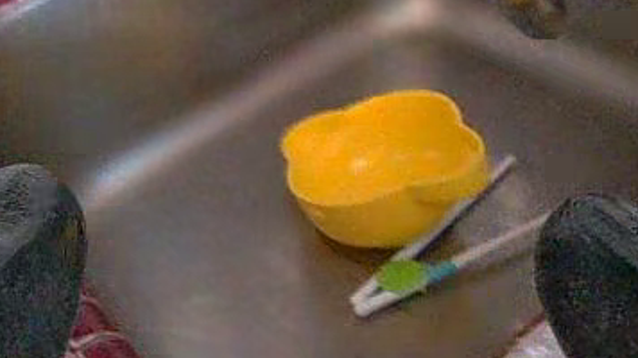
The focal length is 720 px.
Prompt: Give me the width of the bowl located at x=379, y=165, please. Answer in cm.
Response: Around 10.8 cm, I'd say.

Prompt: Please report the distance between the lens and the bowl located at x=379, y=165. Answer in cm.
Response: I'd say 43.6 cm.

